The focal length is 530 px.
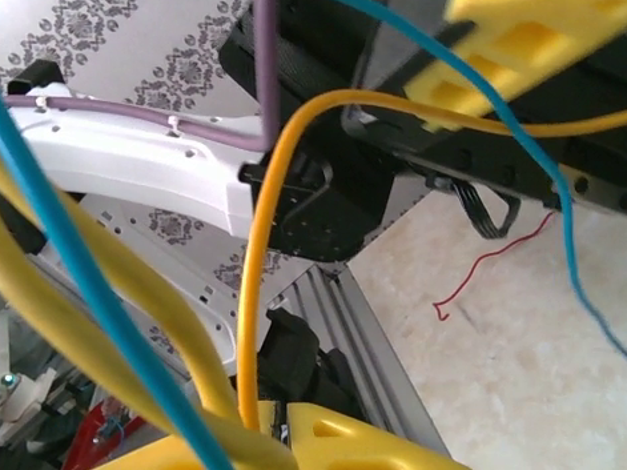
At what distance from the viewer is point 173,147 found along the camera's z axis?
30.3 cm

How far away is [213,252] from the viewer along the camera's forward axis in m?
0.79

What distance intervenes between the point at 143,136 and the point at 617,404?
1.212 feet

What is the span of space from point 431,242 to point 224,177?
41.8cm

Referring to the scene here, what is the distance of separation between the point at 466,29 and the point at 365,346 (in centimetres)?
54.2

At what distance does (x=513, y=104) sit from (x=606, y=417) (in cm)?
30.9

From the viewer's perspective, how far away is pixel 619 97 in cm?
17.4

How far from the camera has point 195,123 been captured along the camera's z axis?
1.027 ft

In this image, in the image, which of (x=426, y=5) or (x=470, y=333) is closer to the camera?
(x=426, y=5)

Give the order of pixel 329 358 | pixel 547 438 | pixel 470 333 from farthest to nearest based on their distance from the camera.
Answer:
pixel 329 358 → pixel 470 333 → pixel 547 438

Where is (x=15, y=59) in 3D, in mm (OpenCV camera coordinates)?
(-379, -224, 637)

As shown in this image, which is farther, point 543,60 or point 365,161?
point 365,161

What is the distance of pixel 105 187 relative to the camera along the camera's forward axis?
331 millimetres

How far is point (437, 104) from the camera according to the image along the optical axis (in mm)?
126

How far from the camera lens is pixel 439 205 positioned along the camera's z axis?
2.312 ft

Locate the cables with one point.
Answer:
[252,304]

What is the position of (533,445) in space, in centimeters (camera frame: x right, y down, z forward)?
(16.3, 15.7, 39.9)

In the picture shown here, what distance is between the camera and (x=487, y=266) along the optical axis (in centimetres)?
56.4
